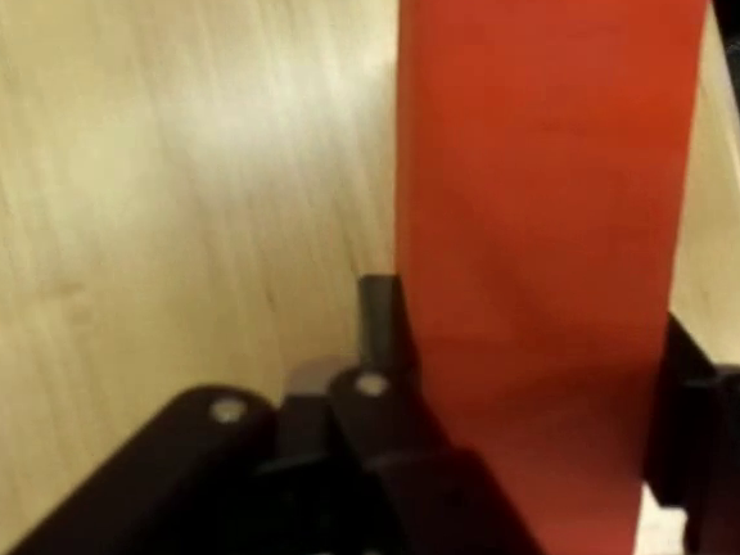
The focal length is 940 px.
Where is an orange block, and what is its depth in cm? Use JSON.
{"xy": [554, 4], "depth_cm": 12.0}
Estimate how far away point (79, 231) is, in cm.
22.1
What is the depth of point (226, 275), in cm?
22.1
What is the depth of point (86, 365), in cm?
22.2
